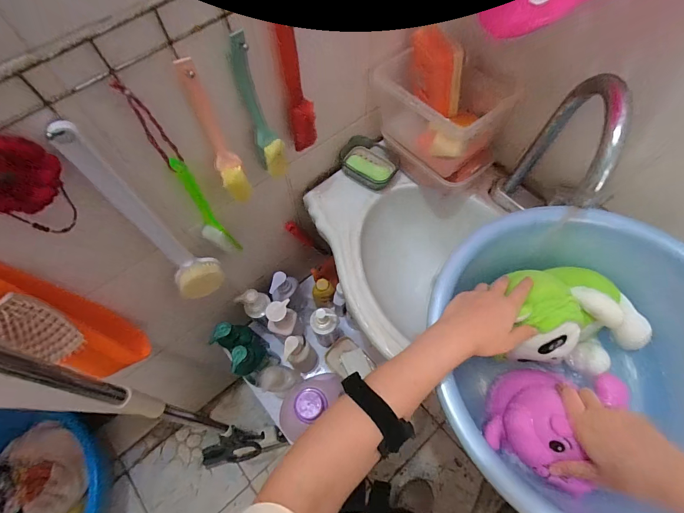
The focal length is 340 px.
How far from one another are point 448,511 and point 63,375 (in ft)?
3.815

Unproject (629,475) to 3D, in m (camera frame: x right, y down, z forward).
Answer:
(0.266, 0.202, 0.318)

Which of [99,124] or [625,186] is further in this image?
[625,186]

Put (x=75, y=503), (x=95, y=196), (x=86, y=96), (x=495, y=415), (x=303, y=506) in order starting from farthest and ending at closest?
(x=75, y=503), (x=495, y=415), (x=95, y=196), (x=86, y=96), (x=303, y=506)

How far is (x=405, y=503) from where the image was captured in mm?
1107

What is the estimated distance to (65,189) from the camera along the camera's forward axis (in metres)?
0.352

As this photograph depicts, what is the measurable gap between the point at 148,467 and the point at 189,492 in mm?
162

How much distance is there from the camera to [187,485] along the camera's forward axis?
1113 mm

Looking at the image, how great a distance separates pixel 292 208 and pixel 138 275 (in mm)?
307

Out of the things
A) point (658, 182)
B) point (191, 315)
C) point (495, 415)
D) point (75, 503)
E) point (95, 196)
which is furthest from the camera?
point (75, 503)

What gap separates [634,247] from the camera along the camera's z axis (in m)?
0.468

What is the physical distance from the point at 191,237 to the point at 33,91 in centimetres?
30.7

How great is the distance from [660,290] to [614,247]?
78 millimetres

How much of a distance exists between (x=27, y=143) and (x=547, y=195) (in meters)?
0.731

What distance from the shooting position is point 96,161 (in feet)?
1.204

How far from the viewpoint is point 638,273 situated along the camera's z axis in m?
0.478

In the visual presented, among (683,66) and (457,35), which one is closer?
(683,66)

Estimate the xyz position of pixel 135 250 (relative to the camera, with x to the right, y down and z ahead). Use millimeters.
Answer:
(-303, -9, 504)

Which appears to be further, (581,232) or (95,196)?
(581,232)

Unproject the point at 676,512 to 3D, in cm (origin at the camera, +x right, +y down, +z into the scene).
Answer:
(27.4, 21.0, 28.2)

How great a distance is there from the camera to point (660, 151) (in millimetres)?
469

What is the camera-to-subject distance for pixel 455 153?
1.867 ft

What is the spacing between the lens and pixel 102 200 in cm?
40.1
